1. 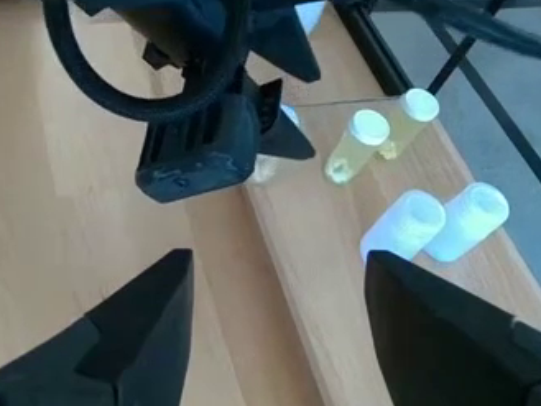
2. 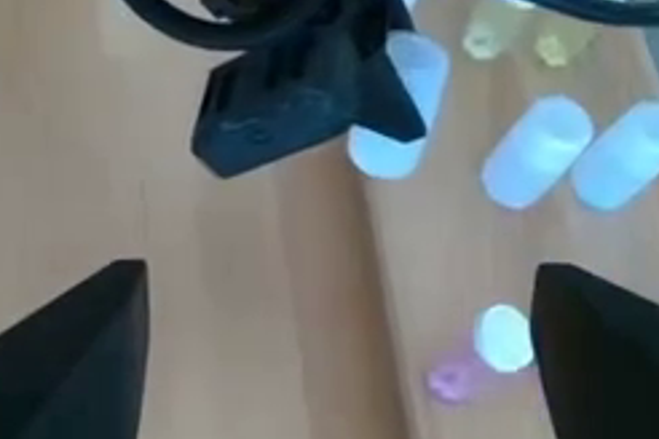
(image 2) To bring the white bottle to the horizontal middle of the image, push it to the left.
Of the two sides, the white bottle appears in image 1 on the right.
